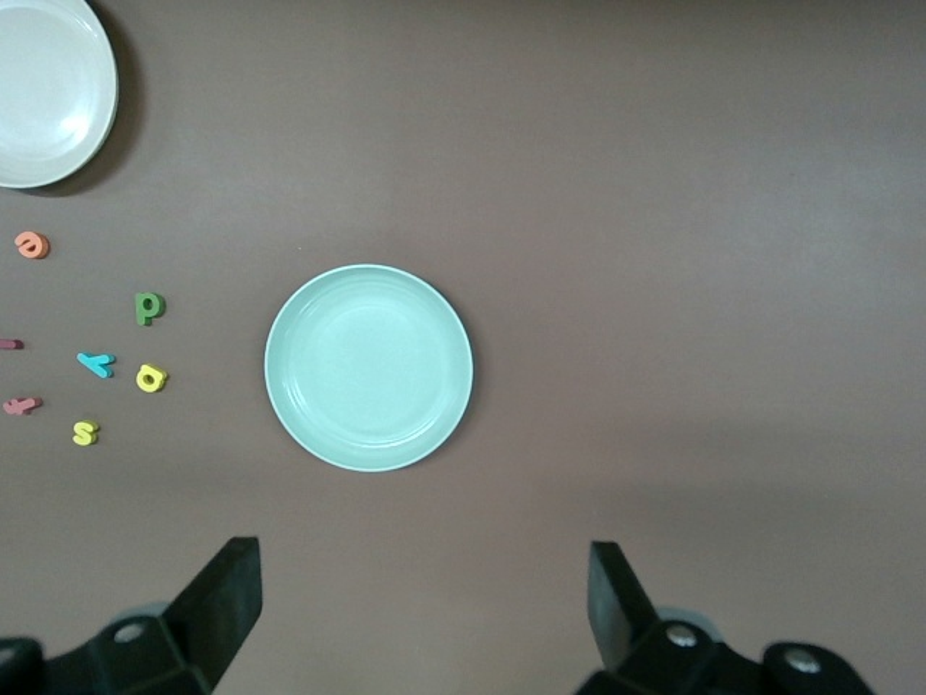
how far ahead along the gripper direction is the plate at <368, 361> 39.1 cm
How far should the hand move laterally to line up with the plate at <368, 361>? Left by 8.2 cm
